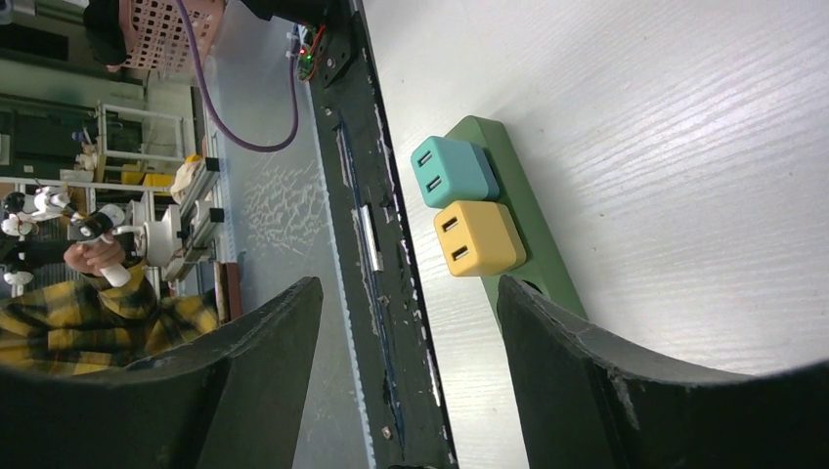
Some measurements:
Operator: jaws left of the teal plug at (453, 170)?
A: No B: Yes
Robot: B
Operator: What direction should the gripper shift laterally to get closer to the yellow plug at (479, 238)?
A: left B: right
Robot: B
